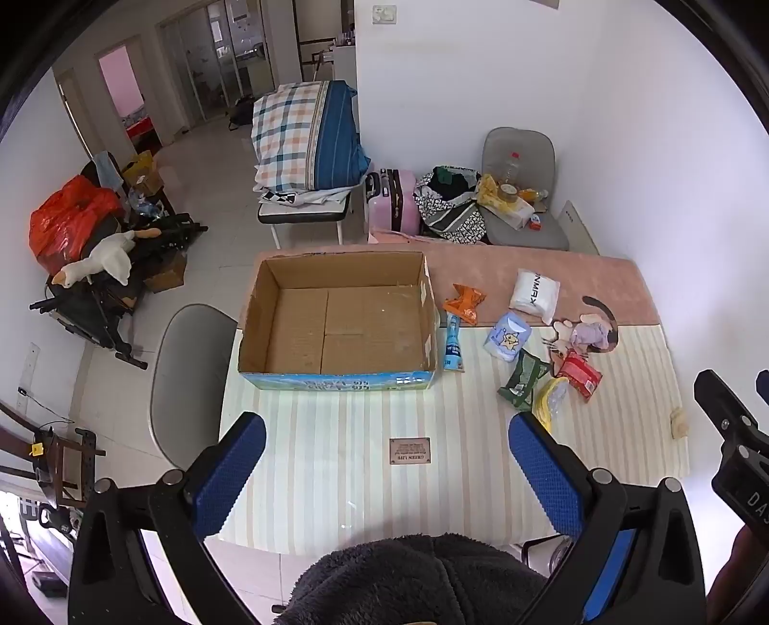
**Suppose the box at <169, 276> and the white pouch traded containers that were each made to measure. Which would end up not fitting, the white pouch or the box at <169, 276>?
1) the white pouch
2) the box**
2

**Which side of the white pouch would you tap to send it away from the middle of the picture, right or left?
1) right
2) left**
2

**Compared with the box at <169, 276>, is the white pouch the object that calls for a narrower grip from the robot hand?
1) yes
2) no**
1

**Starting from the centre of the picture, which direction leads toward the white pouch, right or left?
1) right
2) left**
1

